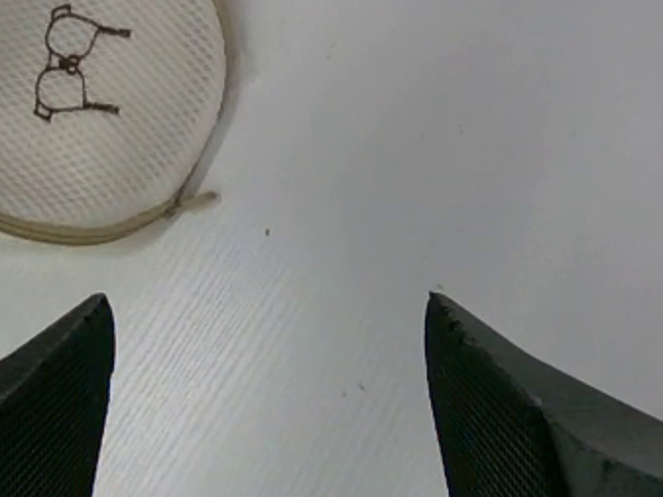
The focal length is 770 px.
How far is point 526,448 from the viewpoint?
0.093m

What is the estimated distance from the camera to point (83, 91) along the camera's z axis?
1.137 ft

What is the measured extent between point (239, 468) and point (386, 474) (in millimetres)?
65

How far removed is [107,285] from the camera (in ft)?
1.211

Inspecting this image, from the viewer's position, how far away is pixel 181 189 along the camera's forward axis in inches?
14.50

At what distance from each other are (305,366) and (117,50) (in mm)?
171

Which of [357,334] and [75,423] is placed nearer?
[75,423]

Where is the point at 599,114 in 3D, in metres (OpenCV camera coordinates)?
(0.120, -0.061, 0.354)

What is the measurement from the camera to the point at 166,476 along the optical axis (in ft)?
1.151

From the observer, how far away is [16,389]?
0.096 metres

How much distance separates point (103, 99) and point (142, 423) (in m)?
0.152

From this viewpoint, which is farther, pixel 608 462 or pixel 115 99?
pixel 115 99

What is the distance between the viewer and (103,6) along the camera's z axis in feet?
1.149

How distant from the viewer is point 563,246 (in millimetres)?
346

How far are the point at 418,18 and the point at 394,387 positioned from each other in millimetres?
176

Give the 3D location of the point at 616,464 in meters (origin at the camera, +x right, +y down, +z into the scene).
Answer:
(0.026, 0.020, 0.074)

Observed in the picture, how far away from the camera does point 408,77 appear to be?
368 mm

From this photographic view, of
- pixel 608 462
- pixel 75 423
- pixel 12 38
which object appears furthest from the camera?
pixel 12 38

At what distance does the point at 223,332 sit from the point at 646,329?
0.185m

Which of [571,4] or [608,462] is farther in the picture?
[571,4]

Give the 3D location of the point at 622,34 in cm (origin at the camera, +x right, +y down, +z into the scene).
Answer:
(13.4, -9.9, 35.9)

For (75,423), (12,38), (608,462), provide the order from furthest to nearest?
1. (12,38)
2. (75,423)
3. (608,462)

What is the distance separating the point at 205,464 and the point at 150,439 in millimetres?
29
